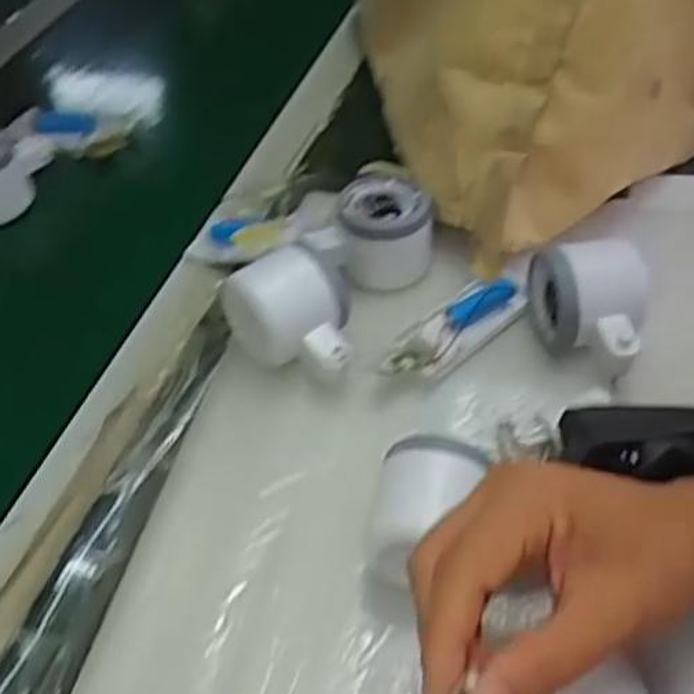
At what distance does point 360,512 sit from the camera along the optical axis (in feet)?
1.338

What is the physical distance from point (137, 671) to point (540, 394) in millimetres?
250

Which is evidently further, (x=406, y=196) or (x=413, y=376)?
(x=406, y=196)

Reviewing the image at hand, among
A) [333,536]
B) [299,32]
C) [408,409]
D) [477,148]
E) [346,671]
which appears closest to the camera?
[346,671]

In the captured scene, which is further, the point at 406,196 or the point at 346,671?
the point at 406,196

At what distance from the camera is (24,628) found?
0.393 metres

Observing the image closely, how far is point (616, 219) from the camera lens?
0.545 meters

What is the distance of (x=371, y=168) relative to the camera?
517 millimetres

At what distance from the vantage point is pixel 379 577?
384mm

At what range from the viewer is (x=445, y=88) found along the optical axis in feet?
1.655

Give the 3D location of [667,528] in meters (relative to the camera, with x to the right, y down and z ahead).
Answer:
(0.111, 0.063, 0.282)

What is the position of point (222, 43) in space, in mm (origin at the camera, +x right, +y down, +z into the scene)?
(-161, -392, 1061)

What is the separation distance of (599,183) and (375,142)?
0.778ft

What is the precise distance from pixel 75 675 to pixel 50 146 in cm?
41.7

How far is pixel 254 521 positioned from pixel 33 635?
11.4cm

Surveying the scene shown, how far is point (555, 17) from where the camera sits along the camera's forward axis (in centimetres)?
47.3

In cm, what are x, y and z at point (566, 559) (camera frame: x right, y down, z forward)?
(7.3, 7.1, 27.3)

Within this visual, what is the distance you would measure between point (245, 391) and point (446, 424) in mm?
114

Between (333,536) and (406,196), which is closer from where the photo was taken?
(333,536)

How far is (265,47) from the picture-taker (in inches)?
41.61

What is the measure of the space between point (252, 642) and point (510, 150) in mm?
315

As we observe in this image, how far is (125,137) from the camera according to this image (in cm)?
65.9

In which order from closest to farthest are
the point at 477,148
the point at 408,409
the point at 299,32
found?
the point at 408,409
the point at 477,148
the point at 299,32
